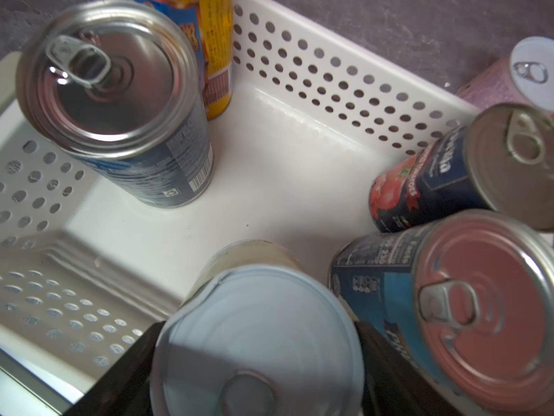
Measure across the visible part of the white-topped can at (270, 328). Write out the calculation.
Real size ≈ 6.5 cm
Opposite edges: (163, 328), (354, 328)
Size in pixels = 354 − 163 = 191 px
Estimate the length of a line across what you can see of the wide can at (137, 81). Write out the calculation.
Real size ≈ 8.3 cm
Opposite edges: (85, 163), (175, 25)
Size in pixels = √((175 − 85)² + (163 − 25)²) = 165 px
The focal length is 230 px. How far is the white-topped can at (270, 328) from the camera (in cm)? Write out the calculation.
Distance = focal length × real size ÷ size in pixels = 230 × 6.5 ÷ 191 = 7.8 cm
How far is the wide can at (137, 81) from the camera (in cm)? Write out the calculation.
Distance = focal length × real size ÷ size in pixels = 230 × 8.3 ÷ 165 = 11.6 cm
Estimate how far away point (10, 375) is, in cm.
17.5
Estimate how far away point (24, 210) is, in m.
0.163
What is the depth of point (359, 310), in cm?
15.5
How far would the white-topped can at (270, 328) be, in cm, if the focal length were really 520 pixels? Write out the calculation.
Distance = focal length × real size ÷ size in pixels = 520 × 6.5 ÷ 191 = 17.7 cm
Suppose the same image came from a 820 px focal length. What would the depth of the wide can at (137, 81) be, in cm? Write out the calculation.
Distance = focal length × real size ÷ size in pixels = 820 × 8.3 ÷ 165 = 41.2 cm
